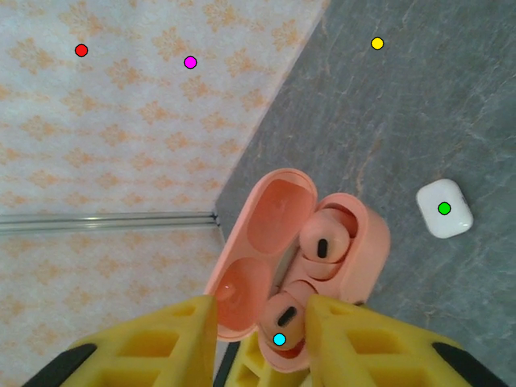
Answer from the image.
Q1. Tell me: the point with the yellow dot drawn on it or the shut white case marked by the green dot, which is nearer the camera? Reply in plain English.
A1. Looks like the shut white case marked by the green dot.

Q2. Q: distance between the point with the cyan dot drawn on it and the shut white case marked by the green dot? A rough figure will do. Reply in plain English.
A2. It's about 30 centimeters.

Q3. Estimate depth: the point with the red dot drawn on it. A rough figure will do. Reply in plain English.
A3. I'd estimate 47 centimeters.

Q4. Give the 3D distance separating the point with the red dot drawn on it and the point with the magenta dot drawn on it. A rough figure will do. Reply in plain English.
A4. Somewhere around 17 centimeters.

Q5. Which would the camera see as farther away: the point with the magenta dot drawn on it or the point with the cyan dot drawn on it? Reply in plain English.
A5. Looks like the point with the magenta dot drawn on it.

